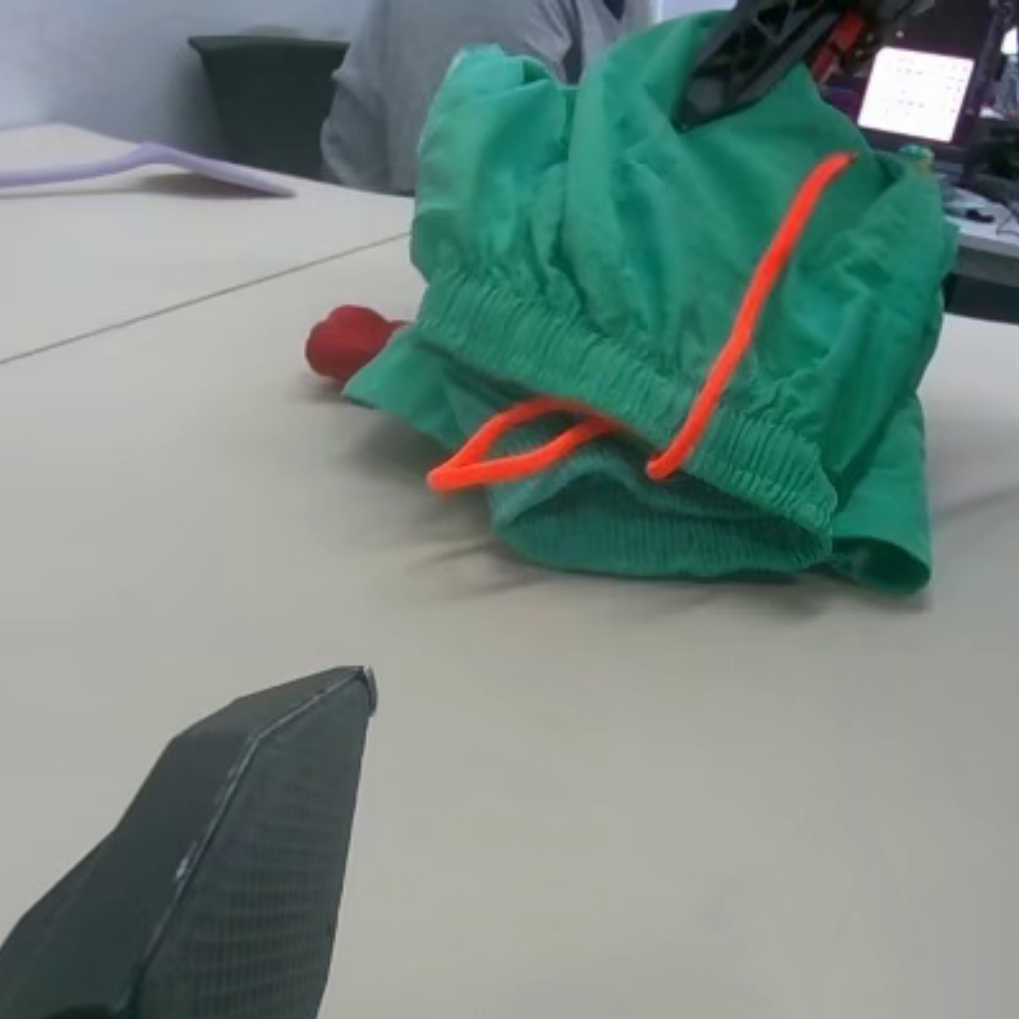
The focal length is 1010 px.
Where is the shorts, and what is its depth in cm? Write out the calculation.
Position in the image: (684, 305)
Edge pixels: (422, 276), (940, 316)
Size in the image = √((940 - 422)² + (316 - 276)²) = 520 px
True size ≈ 16.4 cm
Distance = focal length × true size / size in the image = 1010 × 16.4 / 520 = 31.9 cm
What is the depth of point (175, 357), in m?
0.406
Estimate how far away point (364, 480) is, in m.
0.329
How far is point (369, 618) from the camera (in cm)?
25.9
